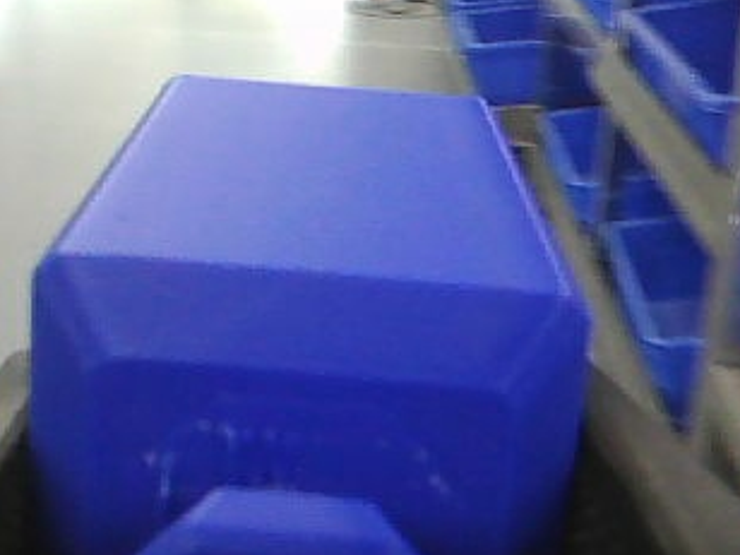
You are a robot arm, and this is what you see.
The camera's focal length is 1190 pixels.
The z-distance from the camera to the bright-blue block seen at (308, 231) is 10.9 centimeters.
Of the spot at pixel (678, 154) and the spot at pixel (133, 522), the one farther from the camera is the spot at pixel (678, 154).
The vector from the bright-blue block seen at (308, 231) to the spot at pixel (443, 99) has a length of 12.9 centimeters.
